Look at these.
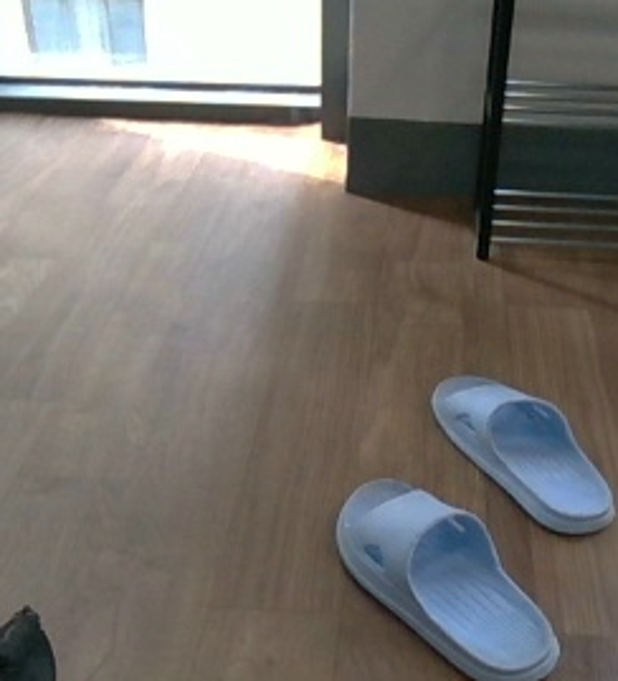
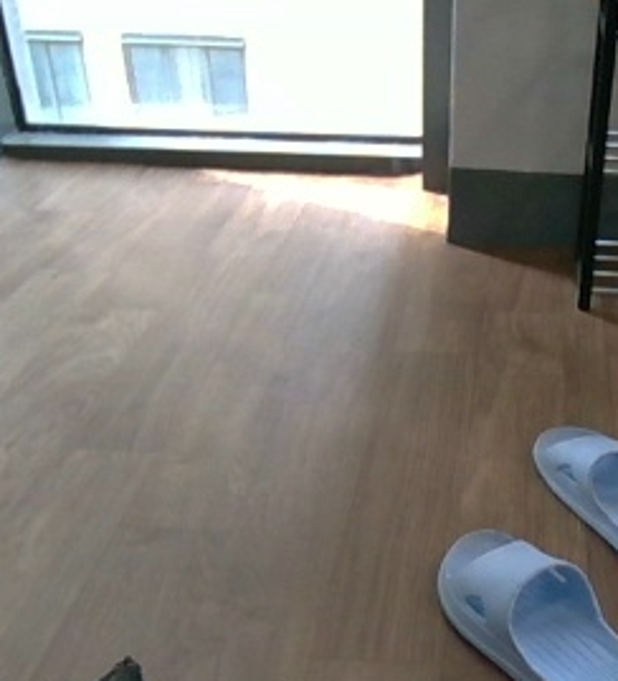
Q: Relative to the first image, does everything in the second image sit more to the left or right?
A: Right
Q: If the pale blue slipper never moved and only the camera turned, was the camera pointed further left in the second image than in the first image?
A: Yes
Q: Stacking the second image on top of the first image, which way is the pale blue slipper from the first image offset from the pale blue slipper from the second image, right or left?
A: Left
